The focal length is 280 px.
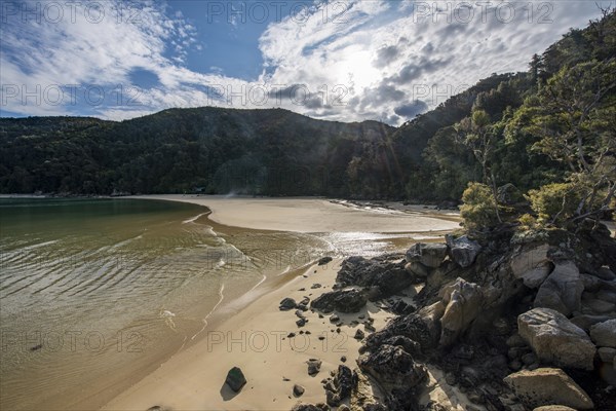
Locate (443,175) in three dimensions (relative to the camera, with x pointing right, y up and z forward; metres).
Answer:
(18.74, 4.20, 39.31)

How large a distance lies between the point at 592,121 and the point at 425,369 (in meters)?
10.4

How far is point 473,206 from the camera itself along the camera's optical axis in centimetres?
1195

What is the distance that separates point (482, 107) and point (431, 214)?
77.9 feet

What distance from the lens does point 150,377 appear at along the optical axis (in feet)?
20.6

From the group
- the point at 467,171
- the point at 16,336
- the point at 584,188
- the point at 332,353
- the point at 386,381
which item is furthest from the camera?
the point at 467,171

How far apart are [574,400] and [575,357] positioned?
818mm

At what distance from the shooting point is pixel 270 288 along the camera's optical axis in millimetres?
11180

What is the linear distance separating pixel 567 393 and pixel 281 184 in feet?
238

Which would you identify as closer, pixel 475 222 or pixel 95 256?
pixel 475 222

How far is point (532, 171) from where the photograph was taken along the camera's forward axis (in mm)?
28062

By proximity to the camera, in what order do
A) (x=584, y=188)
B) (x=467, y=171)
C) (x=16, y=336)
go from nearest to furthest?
1. (x=16, y=336)
2. (x=584, y=188)
3. (x=467, y=171)

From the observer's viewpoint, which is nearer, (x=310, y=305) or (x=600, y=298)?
(x=600, y=298)

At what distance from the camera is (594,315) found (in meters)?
5.36

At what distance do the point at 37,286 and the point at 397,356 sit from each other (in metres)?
14.6

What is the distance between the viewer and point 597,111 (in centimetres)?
943

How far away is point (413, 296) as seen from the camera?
888cm

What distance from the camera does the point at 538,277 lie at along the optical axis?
648 centimetres

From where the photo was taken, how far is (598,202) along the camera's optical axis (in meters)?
9.91

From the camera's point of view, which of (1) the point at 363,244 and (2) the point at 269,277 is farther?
(1) the point at 363,244

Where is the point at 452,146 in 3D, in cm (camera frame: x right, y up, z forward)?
(2076, 850, 4075)

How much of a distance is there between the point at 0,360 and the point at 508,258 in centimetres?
1314

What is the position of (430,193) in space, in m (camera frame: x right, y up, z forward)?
(18.75, 1.80, 43.28)
